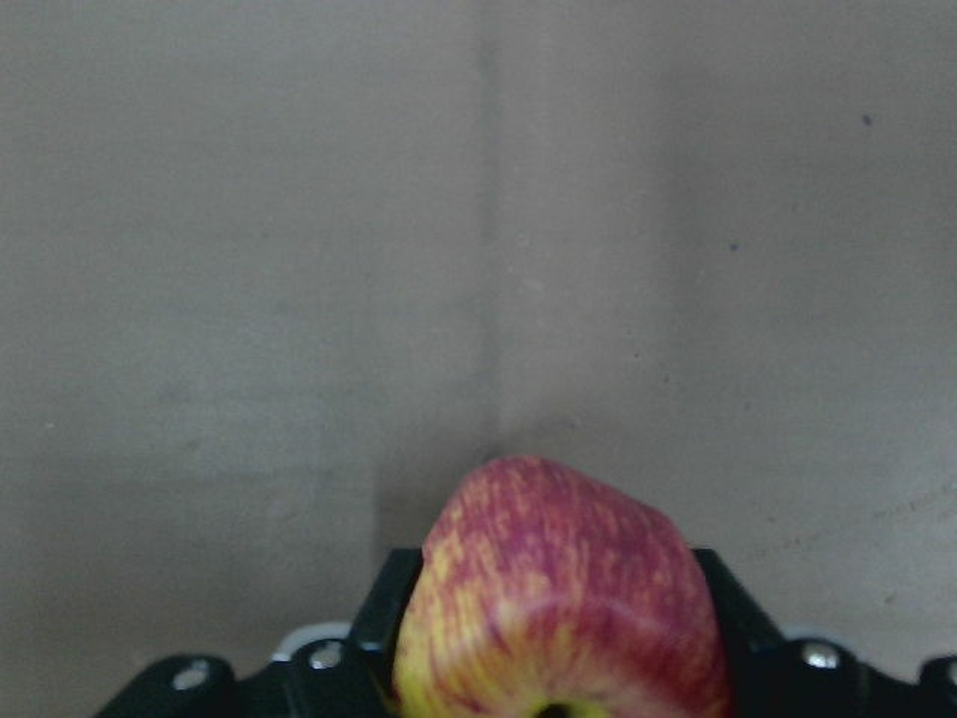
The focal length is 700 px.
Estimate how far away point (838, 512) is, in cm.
18.1
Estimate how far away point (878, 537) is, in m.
0.183
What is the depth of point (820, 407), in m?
0.179
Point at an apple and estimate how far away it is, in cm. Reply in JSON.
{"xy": [559, 605], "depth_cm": 11.3}
